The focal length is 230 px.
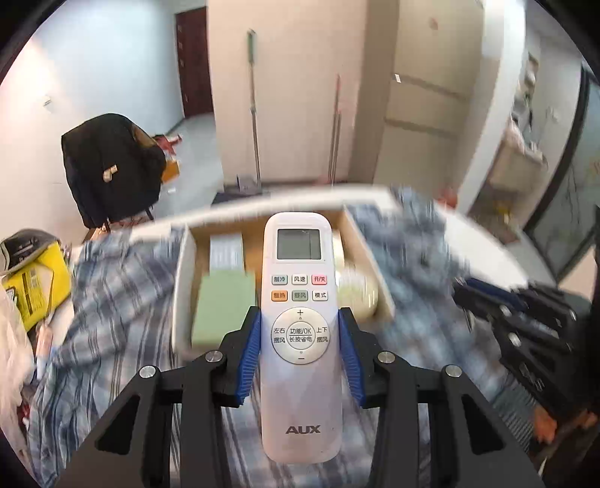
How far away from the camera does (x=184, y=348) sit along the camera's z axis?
202 mm

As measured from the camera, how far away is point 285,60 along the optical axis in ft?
3.385

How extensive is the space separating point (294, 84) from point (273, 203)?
1206 mm

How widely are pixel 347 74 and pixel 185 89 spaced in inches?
132.31

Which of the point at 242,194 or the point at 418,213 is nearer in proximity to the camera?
the point at 418,213

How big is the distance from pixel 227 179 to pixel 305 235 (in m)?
1.707

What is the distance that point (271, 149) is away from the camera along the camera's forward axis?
149.0 cm

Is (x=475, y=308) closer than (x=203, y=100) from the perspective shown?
Yes

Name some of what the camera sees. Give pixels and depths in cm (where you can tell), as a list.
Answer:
- cream round tin (356, 292): 24.4 cm
- shallow wooden box (184, 270): 27.2 cm
- green block (223, 304): 25.0 cm
- yellow bag (30, 285)
- grey box (226, 249): 31.1 cm
- blue plaid cloth (113, 300): 25.5 cm

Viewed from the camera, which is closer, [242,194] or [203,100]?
[242,194]

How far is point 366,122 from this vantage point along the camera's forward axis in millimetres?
1193

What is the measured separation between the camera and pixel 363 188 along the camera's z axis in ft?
1.576

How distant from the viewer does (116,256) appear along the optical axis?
0.310 metres

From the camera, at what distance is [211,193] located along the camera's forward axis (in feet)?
5.679

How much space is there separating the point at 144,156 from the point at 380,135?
1.299 m

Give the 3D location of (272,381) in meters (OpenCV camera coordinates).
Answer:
(-0.014, 0.062, 0.099)

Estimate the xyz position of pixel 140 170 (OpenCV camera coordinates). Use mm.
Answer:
(-900, -463, 1009)

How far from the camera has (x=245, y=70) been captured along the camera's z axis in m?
1.045
